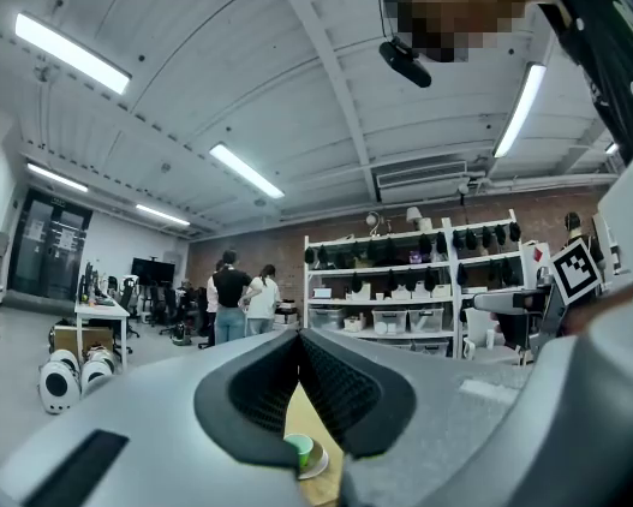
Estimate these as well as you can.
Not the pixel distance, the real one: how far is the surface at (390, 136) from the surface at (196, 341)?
4.69 m
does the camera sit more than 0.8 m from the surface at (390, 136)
yep
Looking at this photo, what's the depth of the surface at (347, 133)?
1.87 m
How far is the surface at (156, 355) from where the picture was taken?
2.05 m
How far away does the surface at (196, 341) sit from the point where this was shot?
3.00 m
